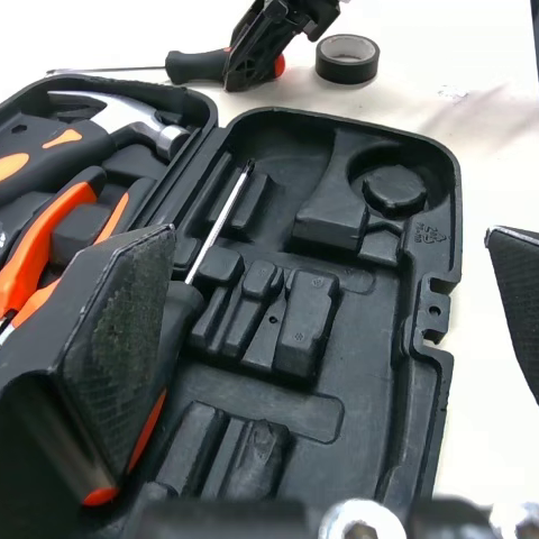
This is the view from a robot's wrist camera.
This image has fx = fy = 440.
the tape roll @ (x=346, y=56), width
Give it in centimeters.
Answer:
5.2
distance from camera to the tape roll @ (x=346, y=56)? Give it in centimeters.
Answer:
36.9
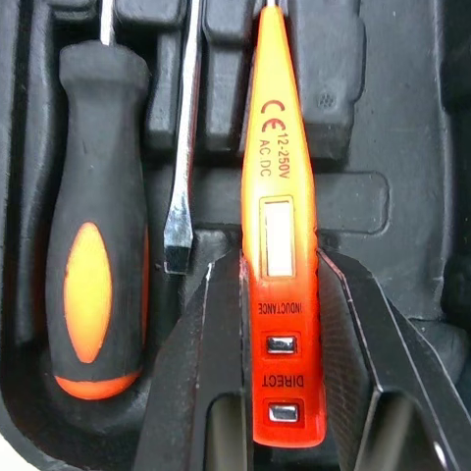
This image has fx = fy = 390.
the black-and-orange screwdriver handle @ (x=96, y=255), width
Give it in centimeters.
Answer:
2.3
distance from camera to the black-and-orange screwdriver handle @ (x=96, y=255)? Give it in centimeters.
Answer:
9.5
